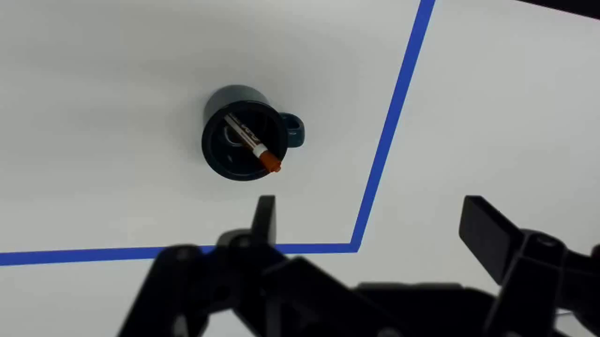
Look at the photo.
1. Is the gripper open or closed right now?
It's open.
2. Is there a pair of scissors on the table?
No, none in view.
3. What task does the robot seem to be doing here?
It looks like it's putting a marker in a mug or taking it out.
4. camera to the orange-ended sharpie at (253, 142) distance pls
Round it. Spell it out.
forty-two centimetres
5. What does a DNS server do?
It translates domain names into IP addresses.
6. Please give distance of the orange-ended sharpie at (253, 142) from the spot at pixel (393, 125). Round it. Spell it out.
twenty-six centimetres
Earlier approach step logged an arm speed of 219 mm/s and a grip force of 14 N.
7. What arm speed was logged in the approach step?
The logged arm speed was 219 mm/s.
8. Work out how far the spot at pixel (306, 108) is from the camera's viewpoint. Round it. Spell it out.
fifty-one centimetres
